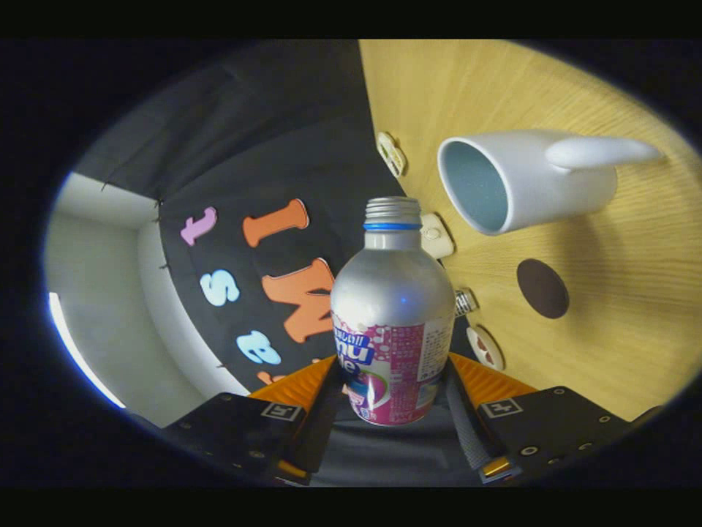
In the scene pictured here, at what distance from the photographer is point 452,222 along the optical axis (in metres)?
0.450

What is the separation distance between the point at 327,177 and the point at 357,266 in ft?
2.674

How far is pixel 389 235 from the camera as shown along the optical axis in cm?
10.7

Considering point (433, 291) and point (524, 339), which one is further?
point (524, 339)

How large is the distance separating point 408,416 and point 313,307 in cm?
79.8

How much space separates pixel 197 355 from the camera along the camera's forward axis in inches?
49.06

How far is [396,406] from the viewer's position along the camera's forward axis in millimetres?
110

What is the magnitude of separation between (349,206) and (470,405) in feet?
2.705

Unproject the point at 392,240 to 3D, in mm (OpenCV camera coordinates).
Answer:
(19, -12, 108)

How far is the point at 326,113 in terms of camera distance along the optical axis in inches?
29.98

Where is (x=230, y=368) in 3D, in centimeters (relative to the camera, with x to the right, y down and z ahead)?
(-62.8, 58.5, 98.9)

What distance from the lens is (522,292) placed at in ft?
0.969

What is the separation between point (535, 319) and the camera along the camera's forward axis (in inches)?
10.97

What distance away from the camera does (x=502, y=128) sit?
0.194 metres

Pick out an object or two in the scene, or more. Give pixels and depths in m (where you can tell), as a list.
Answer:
- wooden desk (640, 315)
- bottle (390, 315): 0.096 m
- white cup (523, 183)
- dark round coaster (542, 288): 0.240 m

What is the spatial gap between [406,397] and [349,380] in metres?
0.034

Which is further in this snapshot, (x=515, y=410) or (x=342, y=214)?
(x=342, y=214)

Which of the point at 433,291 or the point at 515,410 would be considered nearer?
the point at 515,410
